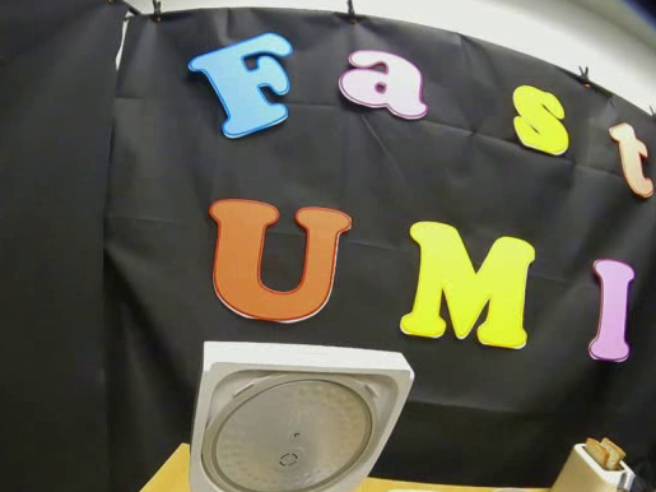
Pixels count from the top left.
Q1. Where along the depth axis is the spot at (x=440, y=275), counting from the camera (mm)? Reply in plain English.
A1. The spot at (x=440, y=275) has a depth from the camera of 895 mm.

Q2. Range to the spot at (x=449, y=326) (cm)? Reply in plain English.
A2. The spot at (x=449, y=326) lies at roughly 87.9 cm from the camera.

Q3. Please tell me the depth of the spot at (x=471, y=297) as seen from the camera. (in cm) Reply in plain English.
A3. From the lens, the spot at (x=471, y=297) is about 88.8 cm away.

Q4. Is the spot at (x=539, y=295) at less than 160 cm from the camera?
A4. Yes

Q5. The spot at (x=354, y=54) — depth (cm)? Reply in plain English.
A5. From where the picture was taken, the spot at (x=354, y=54) is about 97.0 cm away.

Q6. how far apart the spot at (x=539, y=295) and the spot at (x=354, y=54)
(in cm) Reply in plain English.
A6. The segment joining the spot at (x=539, y=295) and the spot at (x=354, y=54) has a length of 78.7 cm.

